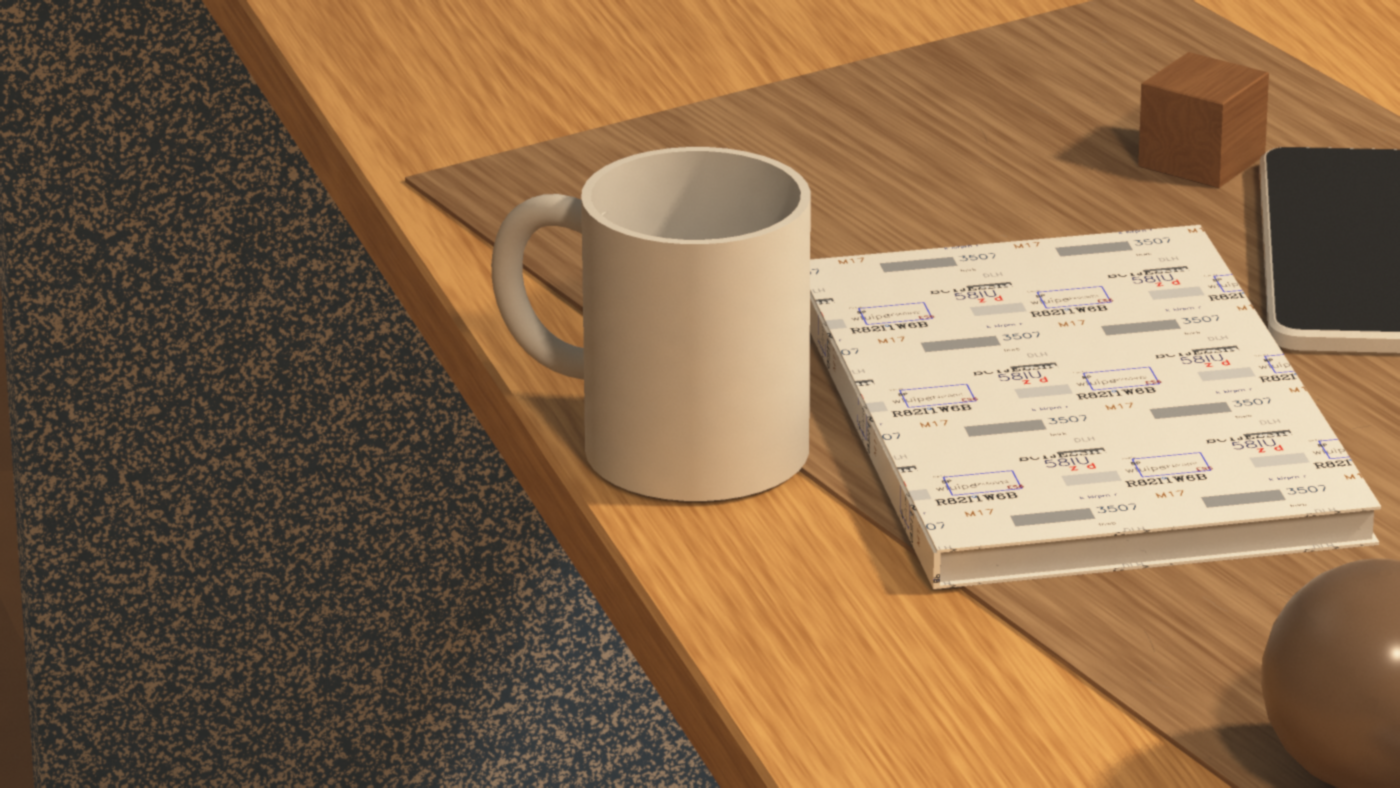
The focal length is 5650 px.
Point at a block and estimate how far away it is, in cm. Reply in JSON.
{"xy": [1203, 119], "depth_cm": 195.2}
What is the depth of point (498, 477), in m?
2.769
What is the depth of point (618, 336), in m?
1.741
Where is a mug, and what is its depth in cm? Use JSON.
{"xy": [681, 318], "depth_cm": 172.8}
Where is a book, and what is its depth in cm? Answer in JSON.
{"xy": [1080, 408], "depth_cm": 178.3}
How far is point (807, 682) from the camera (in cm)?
166.0
